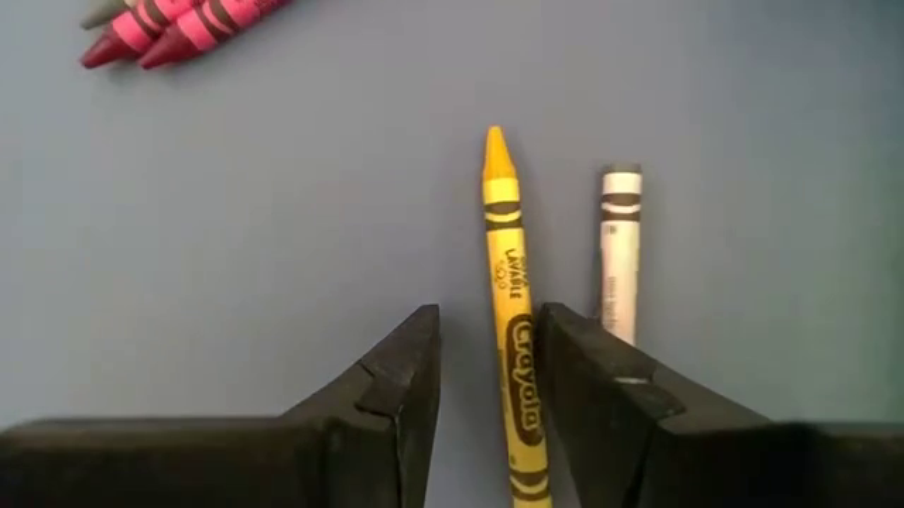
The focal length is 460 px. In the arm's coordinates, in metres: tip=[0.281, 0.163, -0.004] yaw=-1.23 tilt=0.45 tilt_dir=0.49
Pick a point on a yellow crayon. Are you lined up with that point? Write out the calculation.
Yellow crayon: at (507, 332)
Where the gripper would land: (492, 329)
Gap right in the image ~ 0.003 m
Gap up in the image ~ 0.000 m
Image right, in the arm's axes = (cos(yaw), sin(yaw)) = (cos(-1.23), sin(-1.23)) = (0.334, -0.942)
Image up, in the arm's axes = (-sin(yaw), cos(yaw)) = (0.942, 0.334)
Move = gap right * image right + gap up * image up = 0.003 * (0.334, -0.942) + 0.000 * (0.942, 0.334) = (0.001, -0.003) m
Goal = tip + move = (0.281, 0.163) + (0.001, -0.003) = (0.282, 0.160) m
Distance to move = sqrt(0.001**2 + (-0.003)**2) = 0.003 m
Lined up (within 0.02 m)? 0.003 < 0.02, so yes
